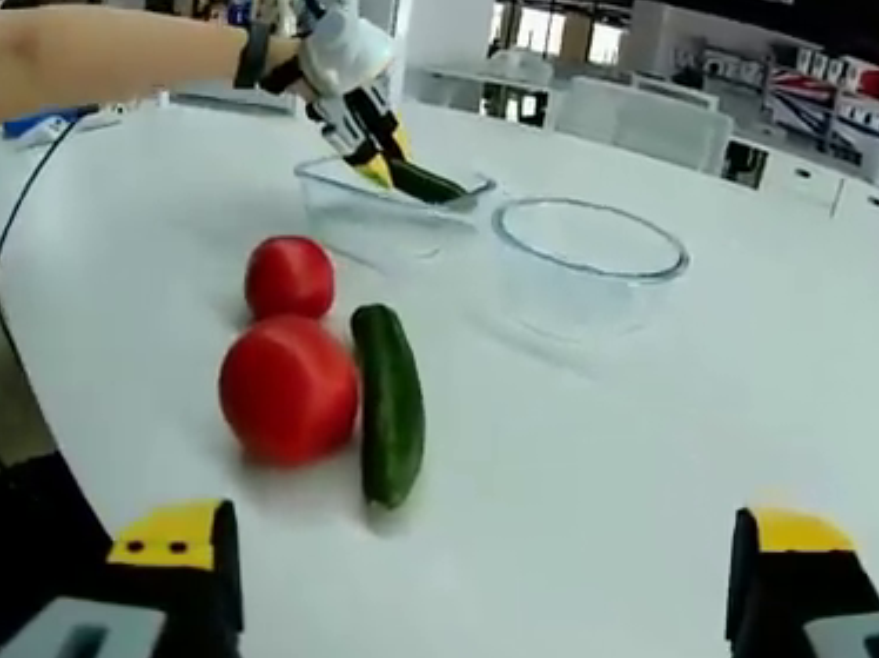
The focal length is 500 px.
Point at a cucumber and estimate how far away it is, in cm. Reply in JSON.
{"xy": [393, 424], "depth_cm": 24.0}
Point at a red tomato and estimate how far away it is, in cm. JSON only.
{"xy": [290, 379], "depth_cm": 21.8}
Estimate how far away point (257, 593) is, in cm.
16.5
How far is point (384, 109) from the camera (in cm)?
51.0
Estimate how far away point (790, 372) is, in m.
0.37
